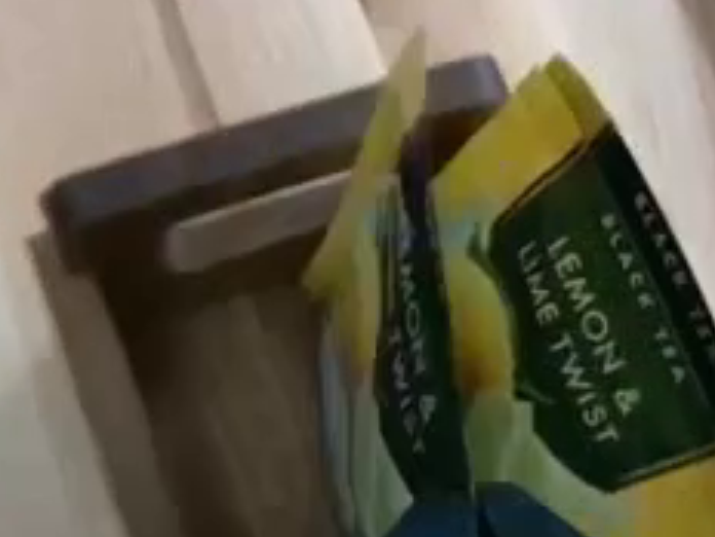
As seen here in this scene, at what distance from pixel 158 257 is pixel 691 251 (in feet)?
0.385

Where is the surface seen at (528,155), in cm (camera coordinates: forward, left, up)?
(13.7, -2.3, 1.5)

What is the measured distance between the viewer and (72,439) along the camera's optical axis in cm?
18.9

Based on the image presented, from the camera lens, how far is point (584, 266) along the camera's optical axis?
0.132 metres

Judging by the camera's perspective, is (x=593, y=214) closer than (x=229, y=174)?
Yes

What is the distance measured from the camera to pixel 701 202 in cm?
22.3

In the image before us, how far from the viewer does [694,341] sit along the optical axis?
12.7 cm

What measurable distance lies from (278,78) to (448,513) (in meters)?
0.143

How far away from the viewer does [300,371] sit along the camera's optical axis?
0.196 meters

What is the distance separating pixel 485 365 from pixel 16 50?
132 mm

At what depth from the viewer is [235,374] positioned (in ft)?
0.639

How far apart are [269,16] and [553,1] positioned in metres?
0.065

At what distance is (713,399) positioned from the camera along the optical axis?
126mm

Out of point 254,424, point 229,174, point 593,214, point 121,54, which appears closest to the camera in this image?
point 593,214

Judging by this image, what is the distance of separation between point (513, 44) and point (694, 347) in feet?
0.393

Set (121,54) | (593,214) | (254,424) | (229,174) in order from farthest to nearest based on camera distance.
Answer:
1. (121,54)
2. (254,424)
3. (229,174)
4. (593,214)

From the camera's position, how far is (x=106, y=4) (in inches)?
8.69

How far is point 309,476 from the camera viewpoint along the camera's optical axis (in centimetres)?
19.1

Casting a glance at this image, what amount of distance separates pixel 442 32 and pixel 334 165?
0.222ft

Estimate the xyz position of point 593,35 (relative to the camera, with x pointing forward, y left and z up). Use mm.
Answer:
(234, -54, 53)

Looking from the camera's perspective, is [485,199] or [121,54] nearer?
[485,199]

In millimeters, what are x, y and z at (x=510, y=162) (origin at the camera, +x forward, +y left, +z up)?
(138, -21, 14)
